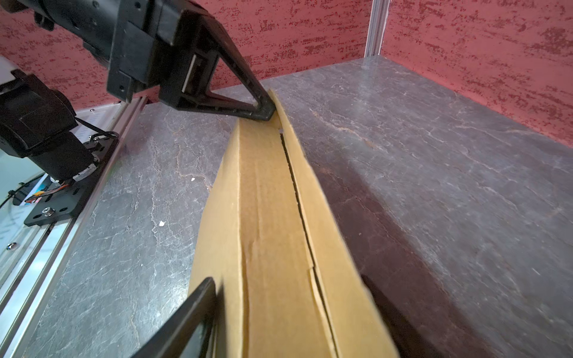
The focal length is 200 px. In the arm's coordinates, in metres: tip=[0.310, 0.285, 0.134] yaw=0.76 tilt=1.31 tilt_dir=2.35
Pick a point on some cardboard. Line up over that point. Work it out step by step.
Cardboard: at (295, 303)
Where the gripper would land: (281, 288)
Offset right in the image ≈ 0.007 m
Offset up in the image ≈ -0.012 m
Image right, in the arm's axes = (cos(yaw), sin(yaw)) = (cos(0.76), sin(0.76)) = (0.725, 0.689)
Image up, in the arm's axes = (-sin(yaw), cos(yaw)) = (-0.689, 0.725)
Move = offset right · image right + offset up · image up = 0.007 · (0.725, 0.689) + (-0.012) · (-0.689, 0.725) = (0.013, -0.004) m
Target = tip + move = (0.310, 0.285) + (0.013, -0.004) = (0.323, 0.281) m
Length of the move = √(0.013² + (-0.004)²) = 0.014 m
Lined up to begin with (within 0.02 m)? 0.014 < 0.02, so yes
